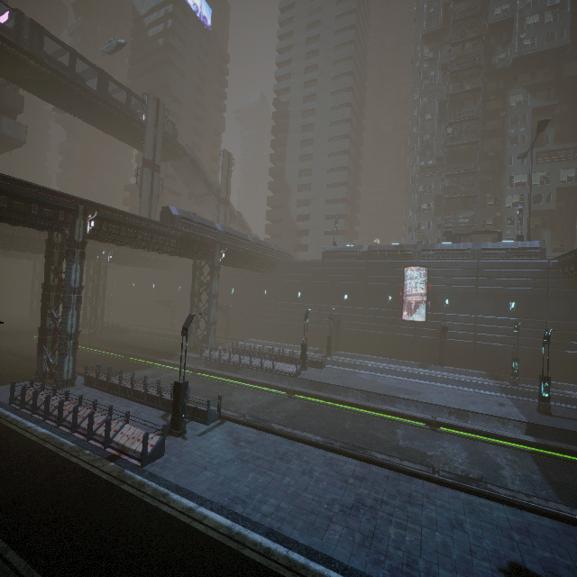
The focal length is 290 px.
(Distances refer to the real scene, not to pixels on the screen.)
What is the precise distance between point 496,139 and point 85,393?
2305 inches

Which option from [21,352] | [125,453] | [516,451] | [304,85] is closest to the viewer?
[125,453]

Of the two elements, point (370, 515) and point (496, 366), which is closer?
point (370, 515)

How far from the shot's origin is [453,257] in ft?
108

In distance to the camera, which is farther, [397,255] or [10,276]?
[10,276]

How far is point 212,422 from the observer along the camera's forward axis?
49.1ft

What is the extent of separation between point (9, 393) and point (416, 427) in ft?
82.1

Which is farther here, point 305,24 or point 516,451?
point 305,24

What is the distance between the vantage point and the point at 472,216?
138 ft

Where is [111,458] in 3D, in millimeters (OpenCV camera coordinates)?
(-6990, 6705, 11383)

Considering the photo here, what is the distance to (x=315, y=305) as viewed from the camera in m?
39.6

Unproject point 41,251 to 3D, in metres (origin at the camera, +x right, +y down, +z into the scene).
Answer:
(-28.82, -4.36, 33.59)

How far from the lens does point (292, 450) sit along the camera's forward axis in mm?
12781

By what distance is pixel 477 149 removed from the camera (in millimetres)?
43125

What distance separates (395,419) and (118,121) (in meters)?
41.9

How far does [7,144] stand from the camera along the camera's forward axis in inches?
1464

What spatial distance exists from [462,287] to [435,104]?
34.1 m

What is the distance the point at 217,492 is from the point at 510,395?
24045 mm

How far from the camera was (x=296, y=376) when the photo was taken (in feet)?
80.6

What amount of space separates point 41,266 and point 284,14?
68469mm

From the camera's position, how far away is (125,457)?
37.5 feet

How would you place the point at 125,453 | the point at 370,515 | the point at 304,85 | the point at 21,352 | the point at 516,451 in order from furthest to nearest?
the point at 304,85 > the point at 21,352 > the point at 516,451 > the point at 125,453 > the point at 370,515

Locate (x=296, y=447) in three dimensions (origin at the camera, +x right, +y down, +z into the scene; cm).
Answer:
(35, 719, 1303)
